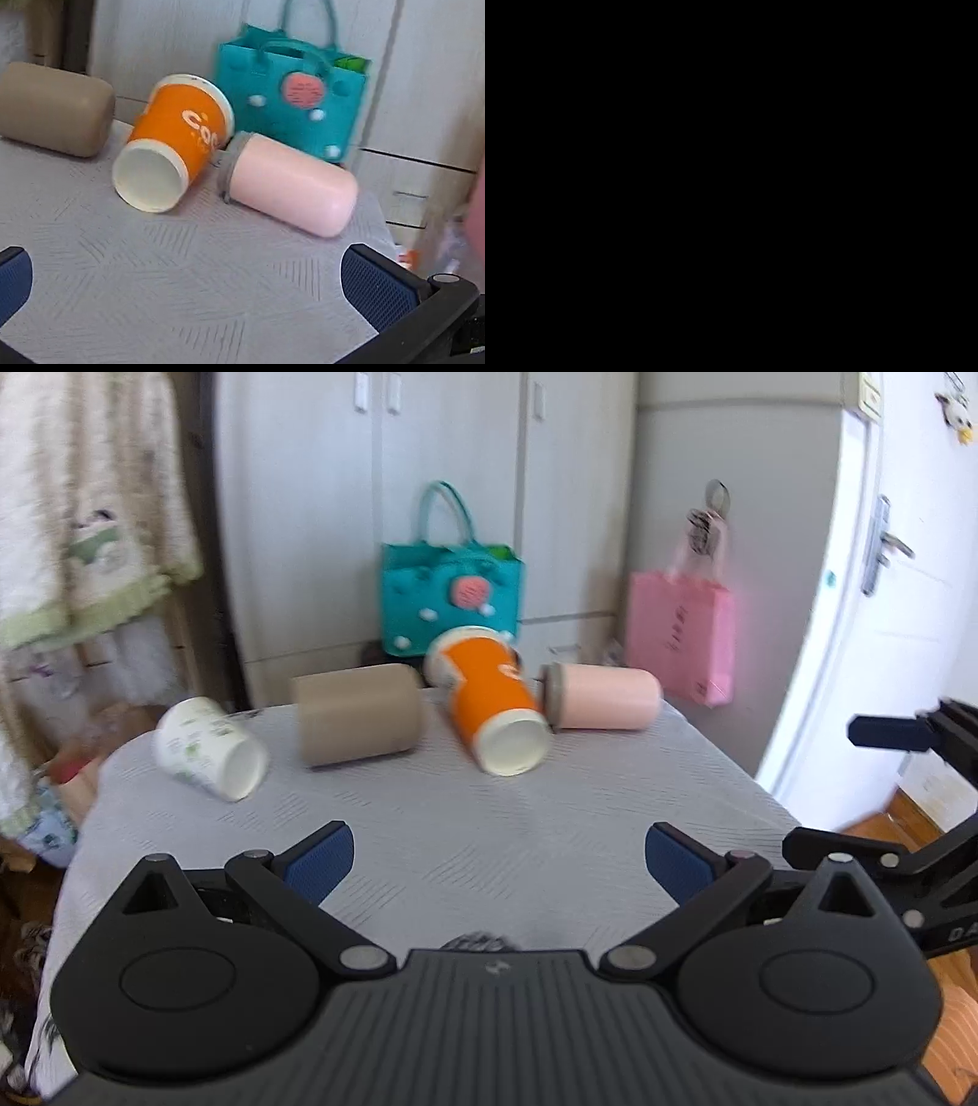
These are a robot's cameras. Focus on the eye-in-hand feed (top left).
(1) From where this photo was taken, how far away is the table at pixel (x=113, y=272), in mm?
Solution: roughly 307 millimeters
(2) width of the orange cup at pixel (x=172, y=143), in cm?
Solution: roughly 7.0 centimeters
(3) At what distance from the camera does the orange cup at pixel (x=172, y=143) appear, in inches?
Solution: roughly 14.9 inches
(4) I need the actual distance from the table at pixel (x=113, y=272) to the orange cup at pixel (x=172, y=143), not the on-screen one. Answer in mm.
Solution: roughly 116 millimeters
